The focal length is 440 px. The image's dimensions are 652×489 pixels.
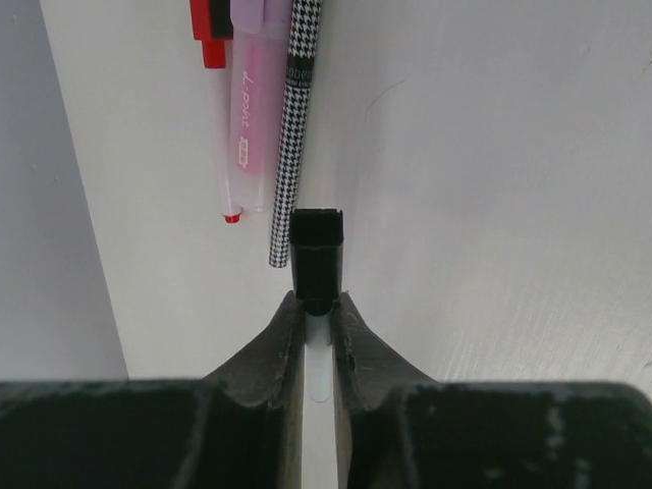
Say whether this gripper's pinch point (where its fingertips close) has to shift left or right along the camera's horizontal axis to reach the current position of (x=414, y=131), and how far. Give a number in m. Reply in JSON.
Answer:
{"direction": "right", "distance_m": 0.032}

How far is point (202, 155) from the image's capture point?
0.222 meters

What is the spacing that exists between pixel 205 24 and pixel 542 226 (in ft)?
0.471

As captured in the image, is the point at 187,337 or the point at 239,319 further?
the point at 187,337

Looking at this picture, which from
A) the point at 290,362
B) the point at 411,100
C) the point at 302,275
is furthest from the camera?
the point at 411,100

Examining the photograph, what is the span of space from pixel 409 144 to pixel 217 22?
0.292 feet

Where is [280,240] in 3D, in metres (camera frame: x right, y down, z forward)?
(-0.021, -0.002, 0.202)

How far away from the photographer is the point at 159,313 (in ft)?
1.067

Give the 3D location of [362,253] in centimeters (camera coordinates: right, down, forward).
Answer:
(1.5, 0.4, 18.5)

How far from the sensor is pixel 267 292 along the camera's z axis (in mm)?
235

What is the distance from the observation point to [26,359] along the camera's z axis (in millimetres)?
393

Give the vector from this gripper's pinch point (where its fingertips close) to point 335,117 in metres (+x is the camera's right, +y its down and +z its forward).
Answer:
(0.006, -0.067, 0.017)

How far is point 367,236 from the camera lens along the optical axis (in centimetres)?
18.0

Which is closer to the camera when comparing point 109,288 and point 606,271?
point 606,271

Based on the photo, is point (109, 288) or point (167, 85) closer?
point (167, 85)

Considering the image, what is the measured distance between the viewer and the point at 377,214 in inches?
6.80

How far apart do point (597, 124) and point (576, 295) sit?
0.054 metres

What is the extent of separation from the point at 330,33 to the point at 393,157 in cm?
4.9

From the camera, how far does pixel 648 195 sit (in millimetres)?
117

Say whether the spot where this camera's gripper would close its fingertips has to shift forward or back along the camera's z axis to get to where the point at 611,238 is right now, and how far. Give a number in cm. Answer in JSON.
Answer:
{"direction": "back", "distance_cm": 2.2}

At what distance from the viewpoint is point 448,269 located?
0.163m

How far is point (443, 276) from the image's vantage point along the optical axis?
0.166 m

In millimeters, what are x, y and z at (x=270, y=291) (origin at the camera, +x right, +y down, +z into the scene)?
(-30, 25, 234)

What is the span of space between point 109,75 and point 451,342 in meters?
0.228

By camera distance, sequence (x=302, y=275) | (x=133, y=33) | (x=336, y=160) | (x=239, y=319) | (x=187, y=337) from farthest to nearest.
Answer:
1. (x=187, y=337)
2. (x=239, y=319)
3. (x=133, y=33)
4. (x=336, y=160)
5. (x=302, y=275)

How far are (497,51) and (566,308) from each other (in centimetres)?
8.4

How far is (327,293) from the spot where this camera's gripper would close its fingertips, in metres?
0.029
